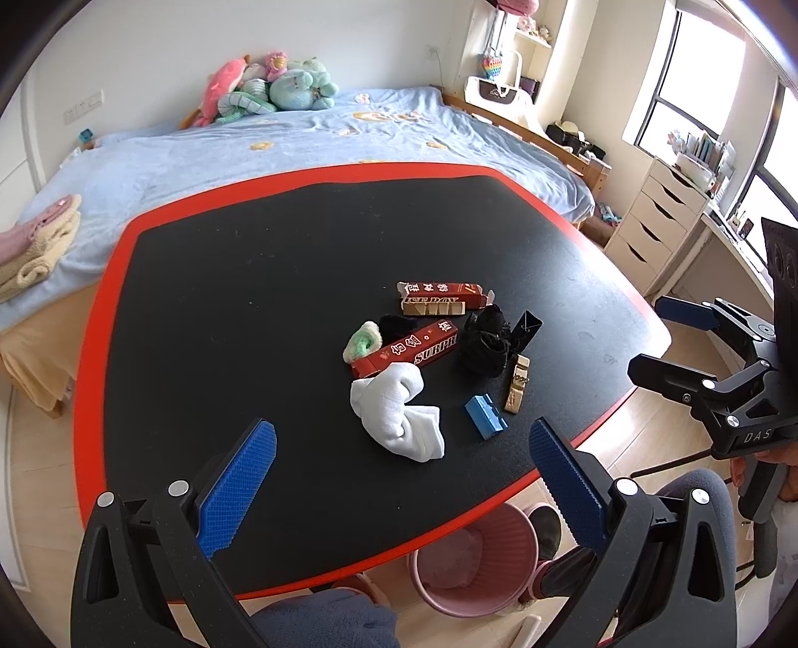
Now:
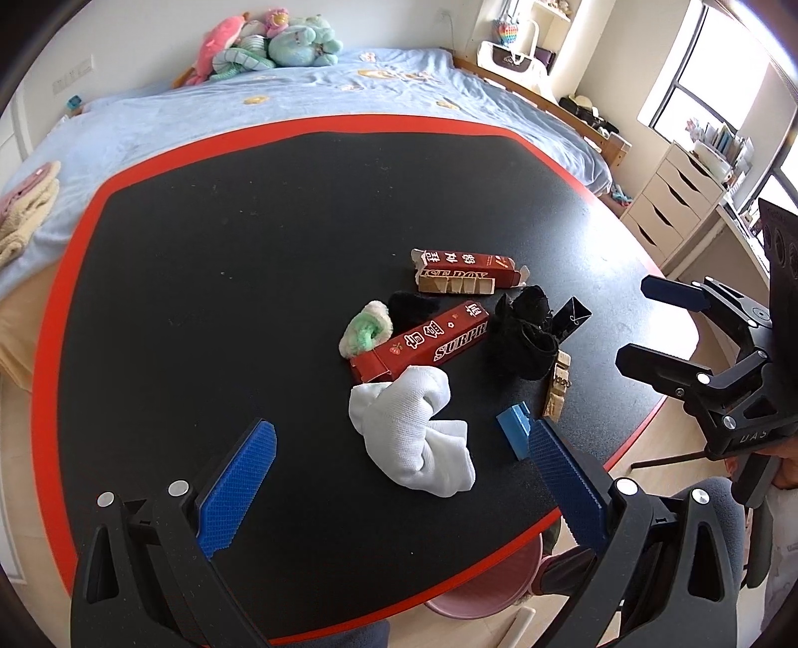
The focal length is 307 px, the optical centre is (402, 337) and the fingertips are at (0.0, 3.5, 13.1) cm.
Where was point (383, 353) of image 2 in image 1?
[375, 358]
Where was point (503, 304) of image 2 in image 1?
[469, 321]
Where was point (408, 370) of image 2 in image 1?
[390, 365]
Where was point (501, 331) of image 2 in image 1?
[467, 341]
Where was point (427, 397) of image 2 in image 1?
[403, 382]
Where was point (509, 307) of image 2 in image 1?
[474, 322]
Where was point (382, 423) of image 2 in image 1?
[372, 401]
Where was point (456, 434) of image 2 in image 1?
[429, 413]
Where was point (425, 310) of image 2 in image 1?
[407, 327]
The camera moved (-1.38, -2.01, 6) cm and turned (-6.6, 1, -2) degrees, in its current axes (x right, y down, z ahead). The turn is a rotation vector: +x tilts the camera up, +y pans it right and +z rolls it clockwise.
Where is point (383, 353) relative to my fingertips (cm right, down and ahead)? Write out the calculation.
Match in image 1: (375, 358)
Lens distortion: small
Corrected for the turn = (375, 358) rotated by (6.6, -1, 2) degrees = (370, 322)
Parallax in y = 322 - 353 = -31 px
Pixels from centre = 322 - 337 = -15 px
Depth = (focal length * move down - pixels from centre * move ahead) / parallax = (307 * (-2.01) - (-15) * 6) / (-31) = (-617.07 - (-90)) / (-31) = -527.07 / (-31) = 17.0 cm
Right of the camera = (x - centre x) * depth / focal length = (383 - 402) * 17.0 / 307 = -1.1 cm
Down from the camera = (y - centre y) * depth / focal length = (353 - 337) * 17.0 / 307 = 0.9 cm
From the fingertips = (right, down, depth) - fingertips = (-1.1, 0.9, 17.0) - (0.0, 3.5, 13.1) = (-1.1, -2.6, 3.9) cm
Is that point where the fingertips would close? no
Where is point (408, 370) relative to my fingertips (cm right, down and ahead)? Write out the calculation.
Match in image 1: (390, 365)
Lens distortion: small
Corrected for the turn = (390, 365) rotated by (6.6, -1, 2) degrees = (384, 329)
Parallax in y = 329 - 370 = -41 px
Pixels from centre = 329 - 337 = -8 px
Depth = (focal length * move down - pixels from centre * move ahead) / parallax = (307 * (-2.01) - (-8) * 6) / (-41) = (-617.07 - (-48)) / (-41) = -569.07 / (-41) = 13.9 cm
Right of the camera = (x - centre x) * depth / focal length = (408 - 402) * 13.9 / 307 = 0.3 cm
Down from the camera = (y - centre y) * depth / focal length = (370 - 337) * 13.9 / 307 = 1.5 cm
From the fingertips = (right, down, depth) - fingertips = (0.3, 1.5, 13.9) - (0.0, 3.5, 13.1) = (0.3, -2.0, 0.8) cm
Is that point where the fingertips would close? maybe
